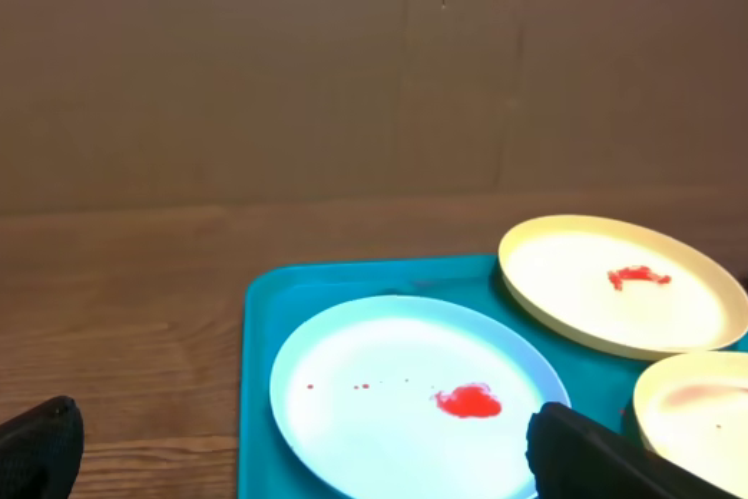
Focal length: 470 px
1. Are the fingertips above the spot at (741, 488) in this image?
yes
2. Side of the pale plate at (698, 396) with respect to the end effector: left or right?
right
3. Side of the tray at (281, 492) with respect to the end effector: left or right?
left
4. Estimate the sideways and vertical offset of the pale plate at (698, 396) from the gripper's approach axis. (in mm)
259 millimeters right and 142 millimeters down
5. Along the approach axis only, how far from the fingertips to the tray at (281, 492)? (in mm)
105 millimeters
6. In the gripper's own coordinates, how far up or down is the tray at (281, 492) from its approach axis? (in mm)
159 millimeters down
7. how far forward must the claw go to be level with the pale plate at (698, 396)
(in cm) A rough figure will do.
16 centimeters
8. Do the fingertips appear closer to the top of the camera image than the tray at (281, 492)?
yes
